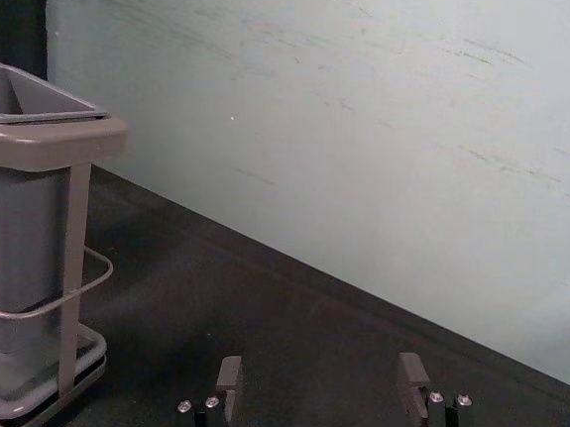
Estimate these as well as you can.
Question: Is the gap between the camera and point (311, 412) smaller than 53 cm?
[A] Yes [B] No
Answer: A

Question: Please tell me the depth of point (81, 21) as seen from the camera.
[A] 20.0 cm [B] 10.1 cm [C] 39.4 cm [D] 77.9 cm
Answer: D

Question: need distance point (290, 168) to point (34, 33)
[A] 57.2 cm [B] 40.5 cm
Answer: A

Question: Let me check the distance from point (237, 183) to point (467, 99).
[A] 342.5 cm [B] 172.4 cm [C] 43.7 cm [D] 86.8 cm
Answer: C

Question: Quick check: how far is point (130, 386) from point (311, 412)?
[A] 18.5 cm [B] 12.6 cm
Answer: B

